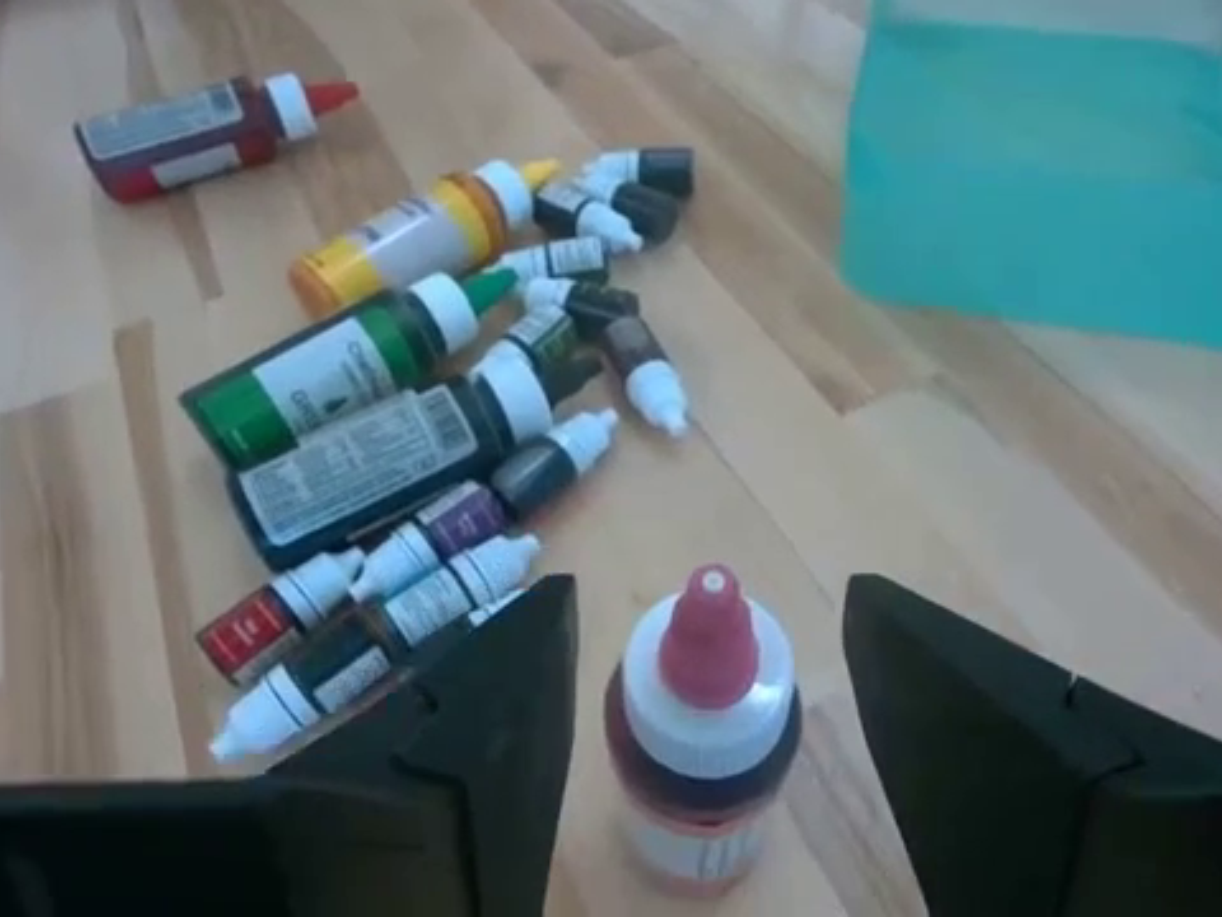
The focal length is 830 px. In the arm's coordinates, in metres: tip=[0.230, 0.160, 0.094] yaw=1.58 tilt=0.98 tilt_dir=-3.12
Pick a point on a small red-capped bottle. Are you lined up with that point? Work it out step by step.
Small red-capped bottle: pixel (701, 699)
Spot straight below the gripper: (706, 644)
Gap right in the picture ≈ 0.000 m
Gap up in the picture ≈ -0.004 m
Picture right, in the arm's axes = (cos(yaw), sin(yaw)) = (cos(1.58), sin(1.58)) = (-0.009, 1.000)
Picture up, in the arm's axes = (-sin(yaw), cos(yaw)) = (-1.000, -0.009)
Move = gap right · picture right + gap up · picture up = 0.000 · (-0.009, 1.000) + (-0.004) · (-1.000, -0.009) = (0.004, 0.000) m
Goal = tip + move = (0.230, 0.160) + (0.004, 0.000) = (0.234, 0.160) m
Distance to move = √(0.004² + 0.000²) = 0.004 m
Lined up (within 0.02 m)? 0.004 < 0.02, so yes
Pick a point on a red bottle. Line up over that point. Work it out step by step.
Red bottle: pixel (210, 131)
Spot straight below the gripper: (706, 644)
Gap right in the picture ≈ -0.200 m
Gap up in the picture ≈ 0.281 m
Picture right, in the arm's axes = (cos(yaw), sin(yaw)) = (cos(1.58), sin(1.58)) = (-0.009, 1.000)
Picture up, in the arm's axes = (-sin(yaw), cos(yaw)) = (-1.000, -0.009)
Move = gap right · picture right + gap up · picture up = -0.200 · (-0.009, 1.000) + 0.281 · (-1.000, -0.009) = (-0.279, -0.203) m
Goal = tip + move = (0.230, 0.160) + (-0.279, -0.203) = (-0.049, -0.043) m
Distance to move = √((-0.279)² + (-0.203)²) = 0.345 m
Lined up before moving (within 0.02 m)? 0.345 ≥ 0.02, so no
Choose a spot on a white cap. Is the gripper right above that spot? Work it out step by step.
White cap: pixel (658, 396)
Spot straight below the gripper: (706, 644)
Gap right in the picture ≈ -0.005 m
Gap up in the picture ≈ 0.126 m
Picture right, in the arm's axes = (cos(yaw), sin(yaw)) = (cos(1.58), sin(1.58)) = (-0.009, 1.000)
Picture up, in the arm's axes = (-sin(yaw), cos(yaw)) = (-1.000, -0.009)
Move = gap right · picture right + gap up · picture up = -0.005 · (-0.009, 1.000) + 0.126 · (-1.000, -0.009) = (-0.126, -0.006) m
Goal = tip + move = (0.230, 0.160) + (-0.126, -0.006) = (0.104, 0.154) m
Distance to move = √((-0.126)² + (-0.006)²) = 0.126 m
Lined up (within 0.02 m)? 0.126 ≥ 0.02, so no
